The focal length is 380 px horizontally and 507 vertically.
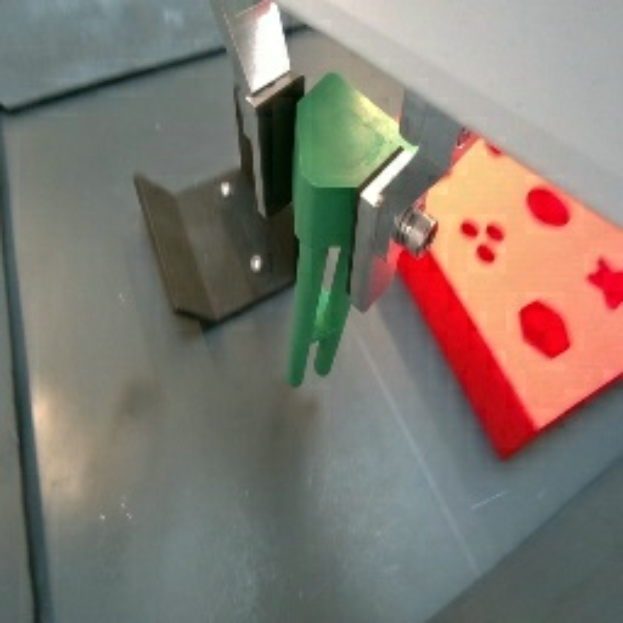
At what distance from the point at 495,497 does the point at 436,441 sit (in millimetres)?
47

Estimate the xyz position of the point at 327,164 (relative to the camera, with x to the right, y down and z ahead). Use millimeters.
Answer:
(7, -36, 124)

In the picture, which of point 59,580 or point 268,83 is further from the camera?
point 59,580

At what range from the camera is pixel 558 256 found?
0.950 ft

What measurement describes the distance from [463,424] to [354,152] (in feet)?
0.704

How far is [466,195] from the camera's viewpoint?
31.4cm

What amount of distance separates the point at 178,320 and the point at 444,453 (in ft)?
0.724

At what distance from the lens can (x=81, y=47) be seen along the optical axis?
426 millimetres

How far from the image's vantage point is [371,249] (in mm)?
129

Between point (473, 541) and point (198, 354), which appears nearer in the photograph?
point (473, 541)

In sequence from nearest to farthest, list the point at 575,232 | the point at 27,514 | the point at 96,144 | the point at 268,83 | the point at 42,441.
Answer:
1. the point at 268,83
2. the point at 27,514
3. the point at 42,441
4. the point at 575,232
5. the point at 96,144

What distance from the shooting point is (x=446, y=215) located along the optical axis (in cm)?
30.4

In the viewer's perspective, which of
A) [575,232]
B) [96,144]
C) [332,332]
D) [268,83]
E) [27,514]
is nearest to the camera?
[268,83]

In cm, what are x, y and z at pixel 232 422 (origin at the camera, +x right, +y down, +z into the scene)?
(-5.3, 6.1, 27.9)

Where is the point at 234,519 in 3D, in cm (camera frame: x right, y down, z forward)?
(-4.6, 10.4, 25.1)

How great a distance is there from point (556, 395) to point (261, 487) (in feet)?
0.650

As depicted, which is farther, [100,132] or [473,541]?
[100,132]

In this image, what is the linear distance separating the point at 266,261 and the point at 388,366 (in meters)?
0.123

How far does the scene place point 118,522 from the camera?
248 millimetres

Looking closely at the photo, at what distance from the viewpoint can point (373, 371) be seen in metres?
0.299

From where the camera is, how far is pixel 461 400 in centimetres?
29.2

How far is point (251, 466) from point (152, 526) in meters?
0.070

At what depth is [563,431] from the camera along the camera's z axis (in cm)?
28.3
